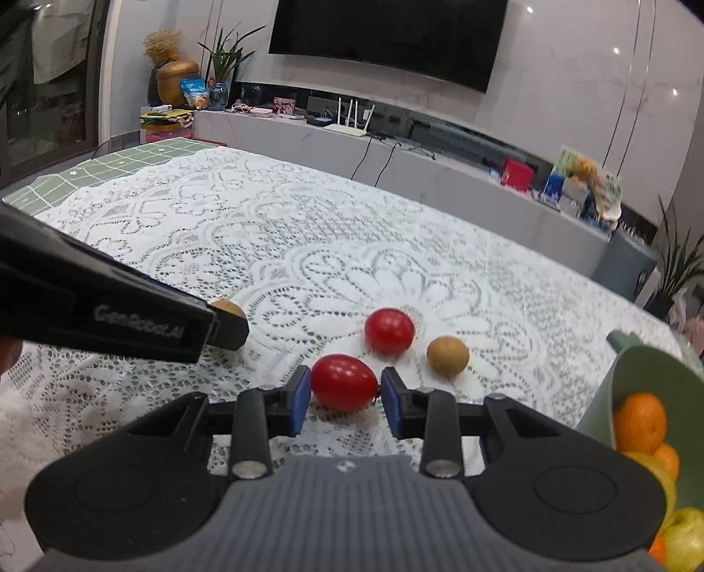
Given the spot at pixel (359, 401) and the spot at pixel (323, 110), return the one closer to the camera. the spot at pixel (359, 401)
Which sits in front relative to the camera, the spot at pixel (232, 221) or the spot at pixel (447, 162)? the spot at pixel (232, 221)
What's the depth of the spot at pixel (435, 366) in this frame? 0.203 m
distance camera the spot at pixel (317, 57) 1.489 m
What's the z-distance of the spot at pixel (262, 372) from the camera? 0.182 m
